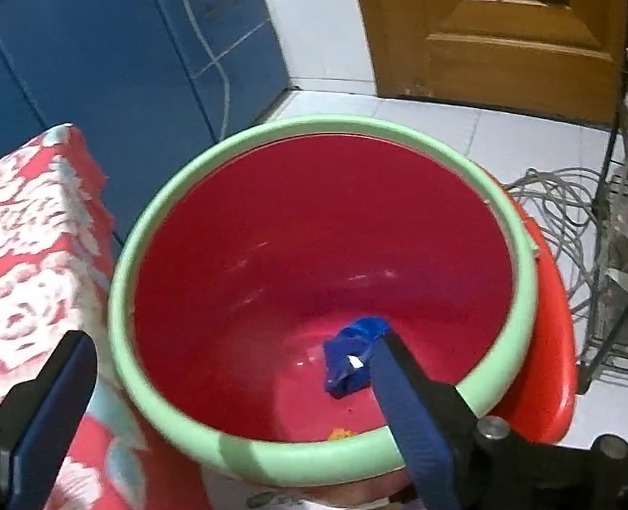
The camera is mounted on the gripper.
How far is the spot at pixel (40, 414) from where the picture was taken? (in inches) Leave out the unit.
Answer: 2.9
Report the depth difference of the crumpled blue scrap at pixel (349, 354) with respect to the red floral cloth at pixel (4, 263). (in inches) Leave out the unit.
Answer: 6.6
Quick one: depth of the spot at pixel (135, 158)? (in inches) Leave out the unit.
Answer: 36.7
Estimate the camera's range to the spot at pixel (348, 82). (in inches) Leave out the unit.
Answer: 51.6
Report the depth value at the spot at pixel (400, 225). (in inches) Leave out the unit.
Answer: 14.1
How much distance separates the camera from the spot at pixel (106, 397)? (in inches) Leave out the unit.
Answer: 7.6
State how much farther from the camera the spot at pixel (45, 318) is than the spot at pixel (446, 412). (in inches) Leave out the unit.
Answer: 5.5
How far off is the spot at pixel (40, 414) from the red floral cloth at pixel (4, 263)? (in inches) Leave out the unit.
Answer: 10.3
